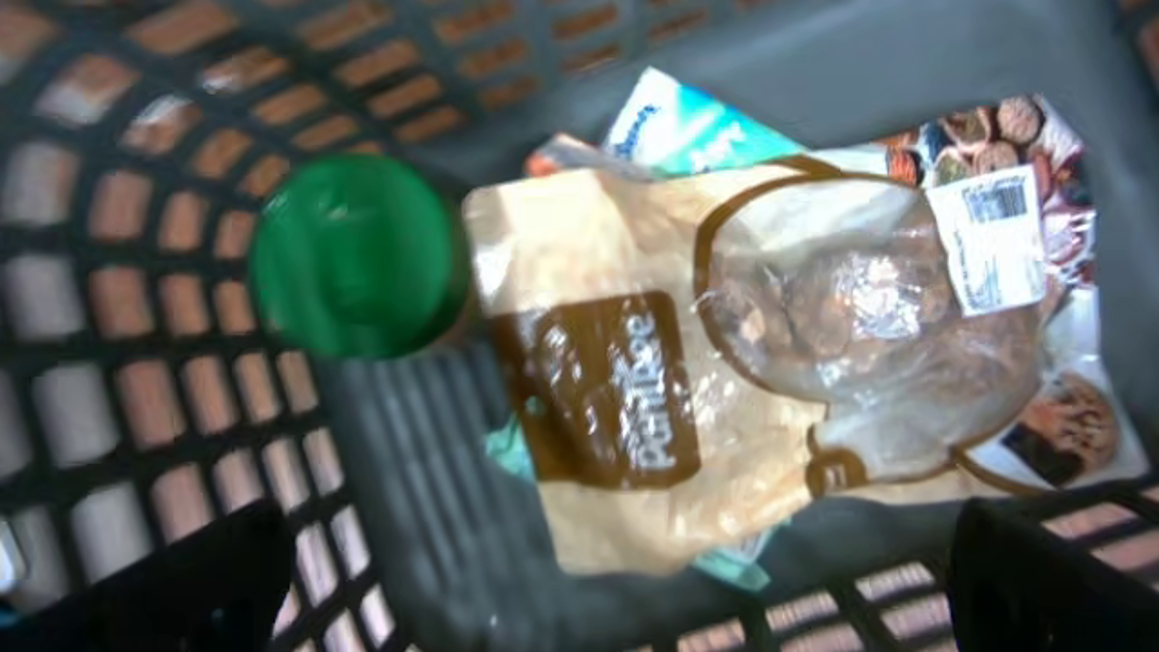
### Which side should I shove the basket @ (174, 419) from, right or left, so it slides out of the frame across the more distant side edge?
left

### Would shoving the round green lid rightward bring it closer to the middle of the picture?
yes

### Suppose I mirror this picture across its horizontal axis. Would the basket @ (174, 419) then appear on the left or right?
left

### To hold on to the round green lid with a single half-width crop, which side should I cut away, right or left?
right

